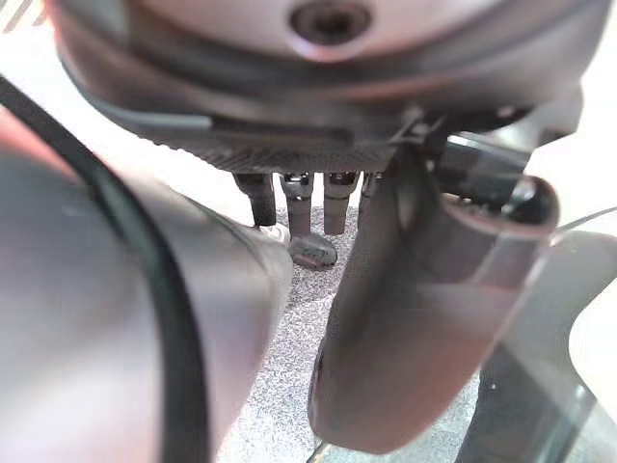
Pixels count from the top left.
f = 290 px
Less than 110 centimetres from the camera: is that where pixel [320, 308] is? yep
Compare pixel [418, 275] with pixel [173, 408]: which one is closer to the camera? pixel [418, 275]
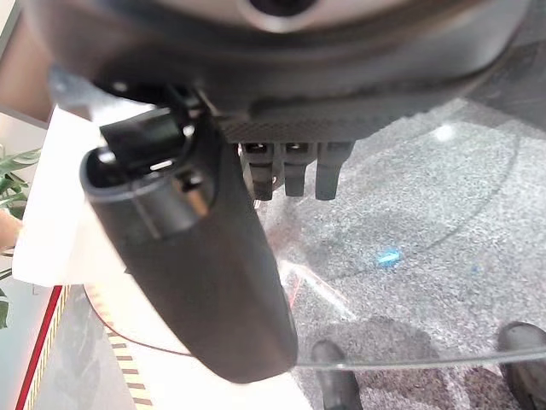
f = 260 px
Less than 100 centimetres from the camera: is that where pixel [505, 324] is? yep
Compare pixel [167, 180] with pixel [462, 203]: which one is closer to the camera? pixel [167, 180]
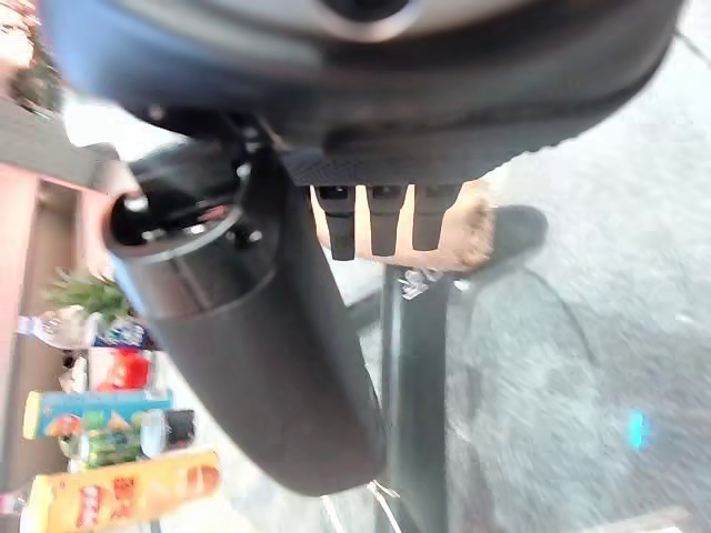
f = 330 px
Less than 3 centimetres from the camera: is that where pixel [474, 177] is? nope
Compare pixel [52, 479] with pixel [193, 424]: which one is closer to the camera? pixel [52, 479]
